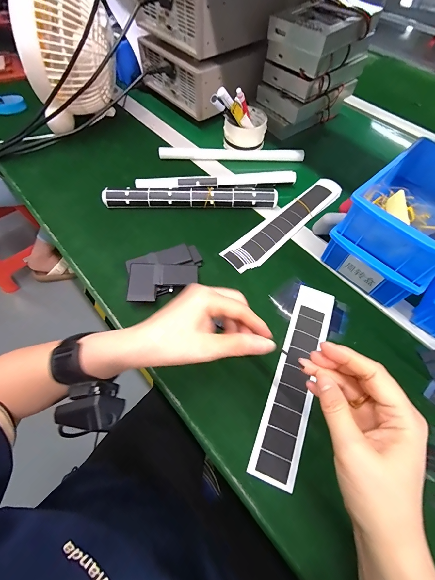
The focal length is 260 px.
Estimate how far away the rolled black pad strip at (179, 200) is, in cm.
45.5
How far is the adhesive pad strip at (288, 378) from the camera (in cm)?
33.1
